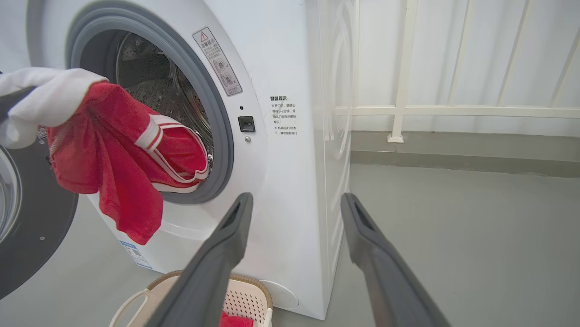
- What's the straight distance from the point at x=334, y=255 over to the white railing at x=452, y=111? In inches, please. A rough figure will do. Number only.
= 34
- What's the straight distance from the point at x=254, y=250 over to the point at x=326, y=150? In inches, please. A rough figure will do. Number only.
= 9
- What's the straight distance from the point at x=337, y=190 over to the point at x=371, y=91? In inches, please. A rough figure will do. Number only.
= 30
- What's the straight distance from the point at x=334, y=258 over to the point at x=215, y=58? In inches, please. A rough figure will do. Number only.
= 18
- Which is the far one, the point at x=334, y=258 or the white railing at x=452, y=111?
= white railing at x=452, y=111
- Please verify whether the lens is less than 5 inches from the point at x=215, y=58. Return a boolean.
= False
- Pick the farther one: the point at x=334, y=255 or the point at x=254, y=250.
= point at x=334, y=255
- Where along the depth axis is the point at x=326, y=150, counting from the camera? In inches, please. A rough figure will do. Number only.
= 12
